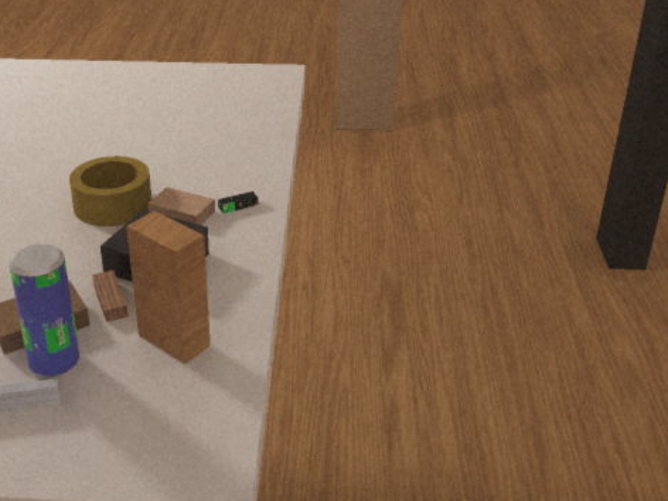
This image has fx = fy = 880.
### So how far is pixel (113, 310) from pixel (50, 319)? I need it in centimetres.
11.9

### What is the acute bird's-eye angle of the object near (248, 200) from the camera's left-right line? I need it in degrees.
28

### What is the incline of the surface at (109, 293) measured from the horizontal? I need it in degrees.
0

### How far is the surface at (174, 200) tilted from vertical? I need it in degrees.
90

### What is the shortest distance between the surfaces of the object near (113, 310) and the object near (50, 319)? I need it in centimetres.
5.1

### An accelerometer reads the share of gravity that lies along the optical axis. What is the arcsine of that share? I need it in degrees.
35

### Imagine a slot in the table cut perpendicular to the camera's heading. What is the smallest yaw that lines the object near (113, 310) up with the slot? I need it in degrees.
66

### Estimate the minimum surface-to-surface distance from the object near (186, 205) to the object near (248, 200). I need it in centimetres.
0.7

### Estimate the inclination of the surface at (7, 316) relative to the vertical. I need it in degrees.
90

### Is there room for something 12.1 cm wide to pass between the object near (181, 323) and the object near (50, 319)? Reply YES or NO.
NO

